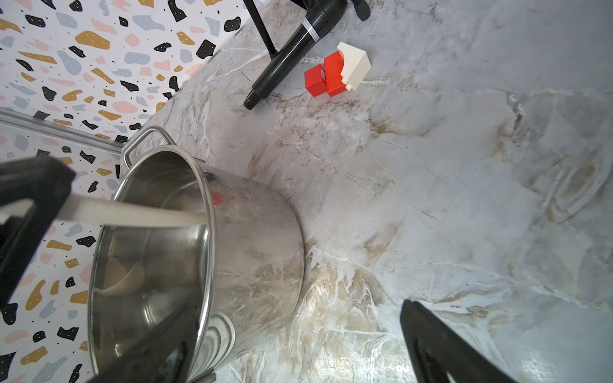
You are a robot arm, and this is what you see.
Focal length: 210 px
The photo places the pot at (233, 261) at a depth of nineteen centimetres.
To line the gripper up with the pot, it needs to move six centimetres to the left.
